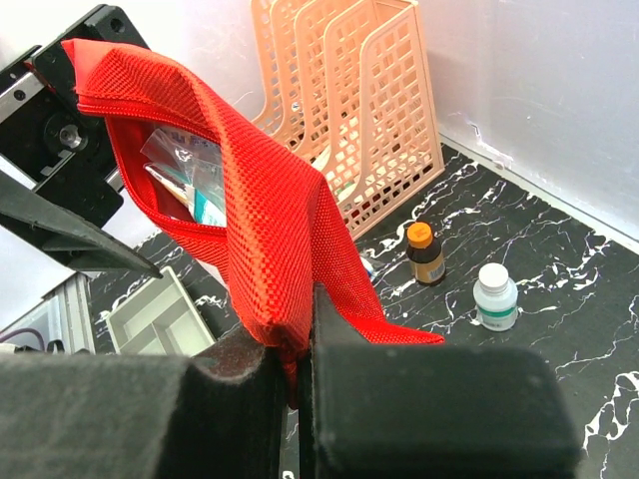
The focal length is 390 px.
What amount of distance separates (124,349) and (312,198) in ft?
2.055

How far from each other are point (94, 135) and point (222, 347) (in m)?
0.241

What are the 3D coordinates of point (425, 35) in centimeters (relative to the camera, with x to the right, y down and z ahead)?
(16.2, -31.8, 59.7)

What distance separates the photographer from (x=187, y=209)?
6.43 inches

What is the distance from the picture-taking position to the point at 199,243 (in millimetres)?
149

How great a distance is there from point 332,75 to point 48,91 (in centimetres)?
37.3

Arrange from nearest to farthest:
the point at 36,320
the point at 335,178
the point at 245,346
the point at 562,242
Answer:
the point at 245,346 < the point at 562,242 < the point at 335,178 < the point at 36,320

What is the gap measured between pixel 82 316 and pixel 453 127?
0.780m

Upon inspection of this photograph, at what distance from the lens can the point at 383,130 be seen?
526mm

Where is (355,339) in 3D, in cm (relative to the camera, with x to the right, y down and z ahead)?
(0.8, 2.1, 8.6)

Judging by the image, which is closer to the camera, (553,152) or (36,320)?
(553,152)

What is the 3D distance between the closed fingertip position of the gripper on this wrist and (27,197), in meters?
0.169

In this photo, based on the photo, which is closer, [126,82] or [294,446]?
[126,82]

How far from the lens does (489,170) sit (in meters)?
0.611

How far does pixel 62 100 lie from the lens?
9.22 inches

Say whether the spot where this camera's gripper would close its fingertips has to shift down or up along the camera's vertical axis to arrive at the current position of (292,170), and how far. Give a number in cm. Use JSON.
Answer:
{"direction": "up", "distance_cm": 3.9}

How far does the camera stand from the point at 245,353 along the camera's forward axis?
3.03 inches

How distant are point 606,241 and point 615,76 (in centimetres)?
19.9

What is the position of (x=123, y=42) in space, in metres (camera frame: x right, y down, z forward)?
(-0.120, -0.123, 0.238)

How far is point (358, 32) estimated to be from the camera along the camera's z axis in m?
0.511

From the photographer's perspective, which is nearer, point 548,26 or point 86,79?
point 86,79

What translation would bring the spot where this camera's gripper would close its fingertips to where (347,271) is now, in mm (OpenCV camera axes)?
(19, -5, 7)

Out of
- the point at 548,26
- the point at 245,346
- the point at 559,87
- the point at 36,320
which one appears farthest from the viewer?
the point at 36,320

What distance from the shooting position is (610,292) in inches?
17.75

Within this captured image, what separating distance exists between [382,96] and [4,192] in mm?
410

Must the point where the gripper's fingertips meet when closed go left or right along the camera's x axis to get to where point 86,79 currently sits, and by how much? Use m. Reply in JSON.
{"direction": "left", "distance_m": 0.071}

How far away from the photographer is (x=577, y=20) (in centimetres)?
39.5
